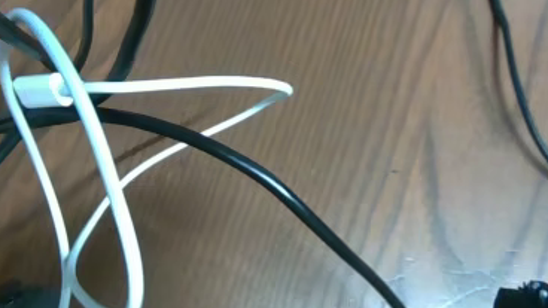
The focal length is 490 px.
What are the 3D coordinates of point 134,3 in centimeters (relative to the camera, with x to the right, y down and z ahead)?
(-7.8, -8.5, 26.9)

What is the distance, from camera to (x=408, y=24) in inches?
11.58

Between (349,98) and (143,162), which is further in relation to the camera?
(349,98)

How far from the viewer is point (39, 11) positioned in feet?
0.88

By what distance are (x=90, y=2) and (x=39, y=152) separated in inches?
3.58

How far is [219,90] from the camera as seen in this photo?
26.8cm

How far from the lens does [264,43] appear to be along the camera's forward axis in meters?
0.28

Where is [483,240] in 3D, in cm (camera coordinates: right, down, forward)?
(11.4, 4.7, 26.2)

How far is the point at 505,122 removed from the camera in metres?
0.28

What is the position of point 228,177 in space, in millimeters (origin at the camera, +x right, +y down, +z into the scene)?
(-24, 12, 255)

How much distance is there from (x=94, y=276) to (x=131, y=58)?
11.4cm

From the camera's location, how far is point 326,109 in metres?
0.27

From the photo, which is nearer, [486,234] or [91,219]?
[91,219]

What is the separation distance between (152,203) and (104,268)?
3.8 cm

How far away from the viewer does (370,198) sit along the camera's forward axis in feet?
0.86

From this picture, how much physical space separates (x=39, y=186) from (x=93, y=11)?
0.10 meters

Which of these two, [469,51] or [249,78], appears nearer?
[249,78]

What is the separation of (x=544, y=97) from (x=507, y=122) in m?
0.03

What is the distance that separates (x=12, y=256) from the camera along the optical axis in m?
0.23

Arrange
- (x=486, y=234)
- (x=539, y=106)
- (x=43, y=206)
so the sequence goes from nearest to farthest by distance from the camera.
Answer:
(x=43, y=206), (x=486, y=234), (x=539, y=106)

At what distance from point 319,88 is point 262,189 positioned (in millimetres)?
67

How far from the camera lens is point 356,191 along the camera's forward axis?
261 millimetres

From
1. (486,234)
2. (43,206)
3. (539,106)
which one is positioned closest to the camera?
(43,206)
